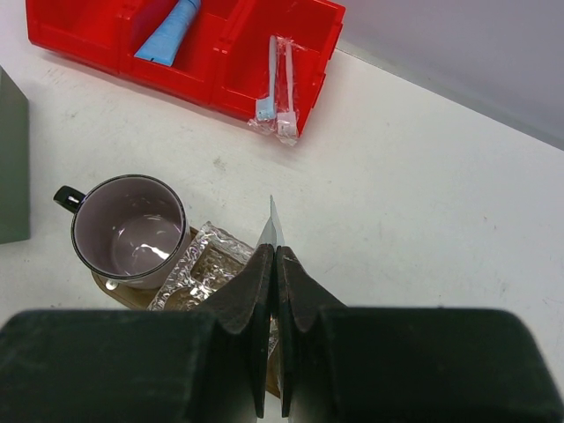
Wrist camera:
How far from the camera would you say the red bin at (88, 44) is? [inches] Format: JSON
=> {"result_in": 16.6}
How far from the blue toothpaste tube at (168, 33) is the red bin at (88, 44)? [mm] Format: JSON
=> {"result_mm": 97}
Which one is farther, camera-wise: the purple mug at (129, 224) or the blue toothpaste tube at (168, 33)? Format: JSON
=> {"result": "blue toothpaste tube"}
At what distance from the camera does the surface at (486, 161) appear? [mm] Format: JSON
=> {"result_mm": 488}
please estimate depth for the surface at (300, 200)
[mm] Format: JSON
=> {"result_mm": 431}
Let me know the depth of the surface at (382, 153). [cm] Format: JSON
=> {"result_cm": 47.1}
